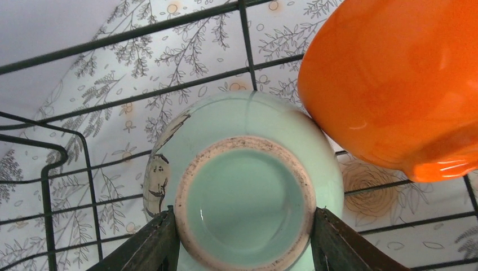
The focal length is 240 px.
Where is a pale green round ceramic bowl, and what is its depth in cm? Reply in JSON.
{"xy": [243, 169], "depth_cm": 9.2}
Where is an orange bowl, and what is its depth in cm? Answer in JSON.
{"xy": [387, 83], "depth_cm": 8.2}
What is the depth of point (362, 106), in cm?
9.0
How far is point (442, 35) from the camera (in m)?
0.076
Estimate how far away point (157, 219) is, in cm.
8.2
